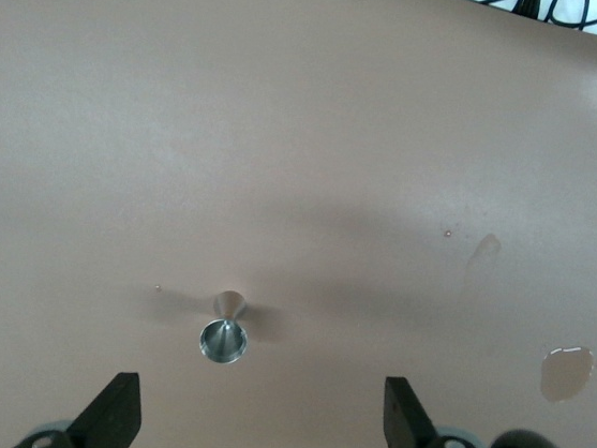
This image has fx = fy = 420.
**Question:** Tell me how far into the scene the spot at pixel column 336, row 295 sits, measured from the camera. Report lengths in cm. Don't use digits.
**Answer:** Fifty-four centimetres.

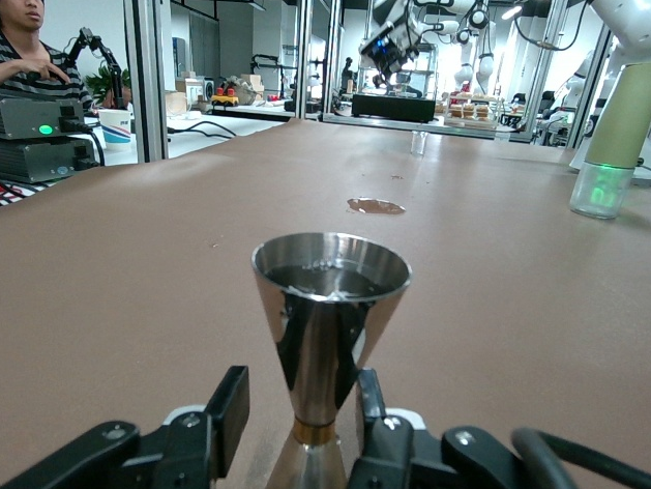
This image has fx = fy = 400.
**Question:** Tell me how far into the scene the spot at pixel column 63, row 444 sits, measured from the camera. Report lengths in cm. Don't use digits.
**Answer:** Eighteen centimetres.

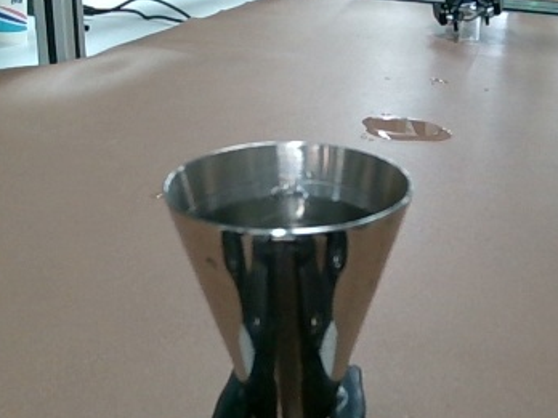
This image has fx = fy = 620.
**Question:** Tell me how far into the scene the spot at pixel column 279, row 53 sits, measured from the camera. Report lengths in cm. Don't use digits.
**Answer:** Ninety-three centimetres.

